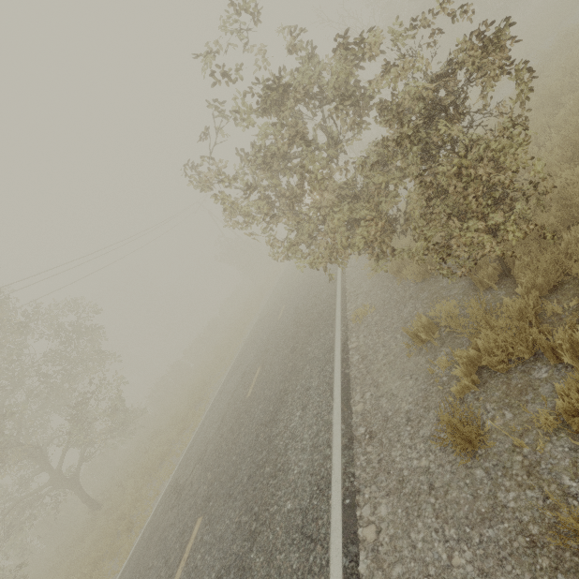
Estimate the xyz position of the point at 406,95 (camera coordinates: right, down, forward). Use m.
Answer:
(1.57, -2.61, 4.04)

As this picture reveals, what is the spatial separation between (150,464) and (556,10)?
3096 cm

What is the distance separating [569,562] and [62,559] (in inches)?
682

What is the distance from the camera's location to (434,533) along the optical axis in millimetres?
2985

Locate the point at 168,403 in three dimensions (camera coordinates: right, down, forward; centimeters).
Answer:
(-878, 826, 2175)

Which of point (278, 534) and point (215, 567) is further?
point (215, 567)

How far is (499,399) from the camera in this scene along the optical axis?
11.4 ft

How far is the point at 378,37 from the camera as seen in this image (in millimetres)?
4137

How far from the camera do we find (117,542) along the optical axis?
9.03 meters

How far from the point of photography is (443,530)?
2.94m

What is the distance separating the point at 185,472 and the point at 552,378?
9246 millimetres

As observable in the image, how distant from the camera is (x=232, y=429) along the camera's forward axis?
8.30m

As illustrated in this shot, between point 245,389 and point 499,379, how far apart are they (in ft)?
25.8

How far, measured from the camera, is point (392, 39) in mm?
4229

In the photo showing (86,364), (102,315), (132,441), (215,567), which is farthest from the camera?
(102,315)

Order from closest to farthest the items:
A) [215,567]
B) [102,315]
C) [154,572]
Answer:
[215,567] < [154,572] < [102,315]

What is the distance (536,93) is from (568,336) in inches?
418

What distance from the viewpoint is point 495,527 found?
265cm

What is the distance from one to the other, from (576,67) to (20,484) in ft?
89.4

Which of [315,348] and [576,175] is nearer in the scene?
[576,175]

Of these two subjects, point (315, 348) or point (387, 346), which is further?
point (315, 348)
